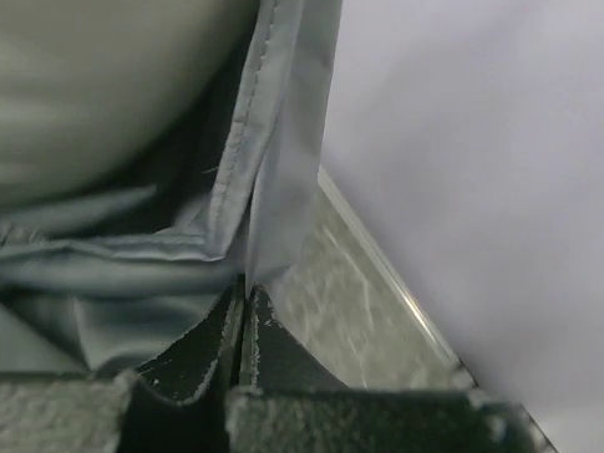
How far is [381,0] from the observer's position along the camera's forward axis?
64.7cm

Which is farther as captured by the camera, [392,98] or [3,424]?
[392,98]

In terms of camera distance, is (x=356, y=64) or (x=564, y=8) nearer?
(x=564, y=8)

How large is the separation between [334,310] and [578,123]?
32.8 cm

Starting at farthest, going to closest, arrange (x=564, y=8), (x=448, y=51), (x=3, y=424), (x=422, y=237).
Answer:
(x=422, y=237)
(x=448, y=51)
(x=564, y=8)
(x=3, y=424)

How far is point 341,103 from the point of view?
29.34 inches

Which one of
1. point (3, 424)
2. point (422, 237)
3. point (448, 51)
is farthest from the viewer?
point (422, 237)

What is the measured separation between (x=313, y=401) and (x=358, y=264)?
640 mm

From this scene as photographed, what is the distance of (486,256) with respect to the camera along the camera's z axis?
24.21 inches

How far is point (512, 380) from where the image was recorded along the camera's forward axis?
2.055 ft

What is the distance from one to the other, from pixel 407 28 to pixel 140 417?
0.658 meters

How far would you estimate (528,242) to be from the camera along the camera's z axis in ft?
1.865

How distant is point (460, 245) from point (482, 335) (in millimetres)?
122

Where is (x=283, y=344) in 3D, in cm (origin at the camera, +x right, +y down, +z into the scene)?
(-0.4, 2.3, 9.5)

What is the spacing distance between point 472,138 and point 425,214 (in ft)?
0.407

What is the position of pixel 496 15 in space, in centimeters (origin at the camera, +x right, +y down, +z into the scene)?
(20.7, -22.6, 53.6)

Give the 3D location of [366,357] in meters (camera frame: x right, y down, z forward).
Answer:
(0.076, 0.156, 0.582)

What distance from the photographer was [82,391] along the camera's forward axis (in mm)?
32

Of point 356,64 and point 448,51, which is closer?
point 448,51

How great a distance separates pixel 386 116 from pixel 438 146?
93mm

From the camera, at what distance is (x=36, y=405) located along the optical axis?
1.24 inches

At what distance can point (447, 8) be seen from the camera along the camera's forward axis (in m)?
0.577

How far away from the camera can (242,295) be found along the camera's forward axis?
0.422 feet
